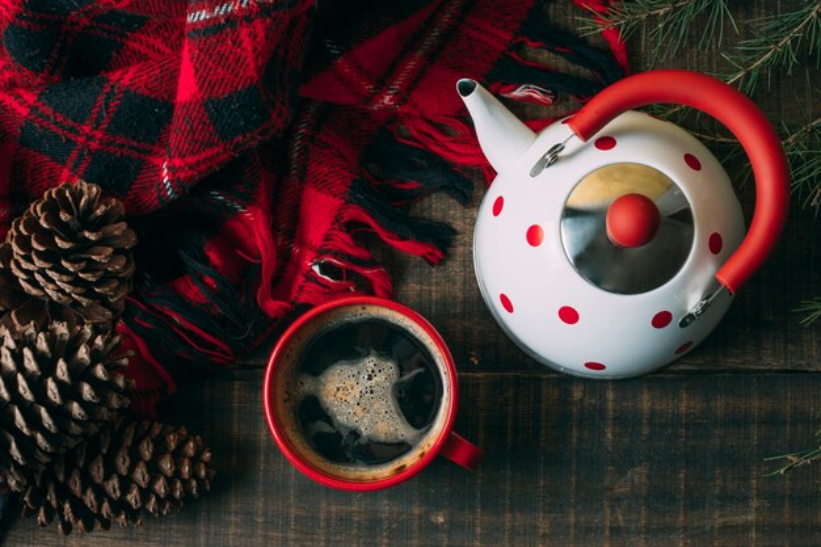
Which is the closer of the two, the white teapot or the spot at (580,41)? The white teapot sits closer.
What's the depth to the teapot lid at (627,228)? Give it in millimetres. Estimated at 667 millimeters.
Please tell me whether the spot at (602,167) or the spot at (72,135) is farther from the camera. Probably the spot at (72,135).
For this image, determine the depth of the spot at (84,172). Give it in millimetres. Looks like 833 millimeters.
